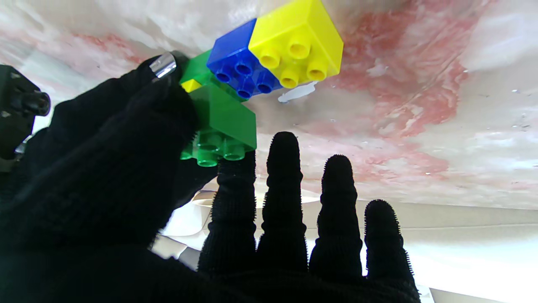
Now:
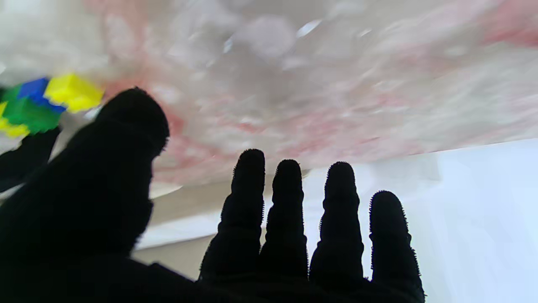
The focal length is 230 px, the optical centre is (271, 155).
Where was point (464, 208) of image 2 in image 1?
out of view
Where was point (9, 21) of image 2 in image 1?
out of view
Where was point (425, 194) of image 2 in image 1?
out of view
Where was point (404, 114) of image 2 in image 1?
out of view
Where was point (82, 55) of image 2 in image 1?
out of view
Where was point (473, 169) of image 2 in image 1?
out of view
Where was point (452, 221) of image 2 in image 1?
out of view
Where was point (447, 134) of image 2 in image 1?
out of view
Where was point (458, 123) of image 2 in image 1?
out of view
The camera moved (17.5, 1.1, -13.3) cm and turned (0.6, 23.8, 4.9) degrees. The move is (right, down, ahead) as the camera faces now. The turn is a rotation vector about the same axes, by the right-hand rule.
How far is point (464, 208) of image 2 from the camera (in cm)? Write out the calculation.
In image 1: out of view, so can't triangulate
Depth ~ 42.1 cm
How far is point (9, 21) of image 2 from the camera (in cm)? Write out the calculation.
In image 1: out of view, so can't triangulate
Depth ~ 17.0 cm
